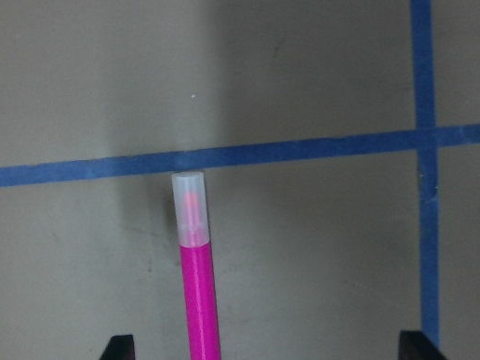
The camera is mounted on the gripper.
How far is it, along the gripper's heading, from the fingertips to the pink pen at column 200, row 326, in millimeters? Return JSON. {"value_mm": 65}
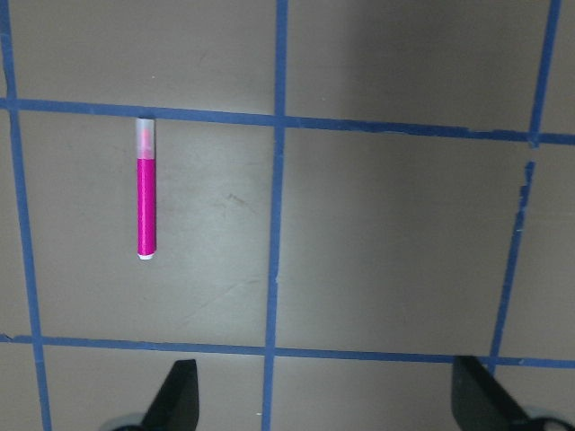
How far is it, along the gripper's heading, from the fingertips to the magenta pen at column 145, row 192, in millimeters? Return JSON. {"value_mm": 242}
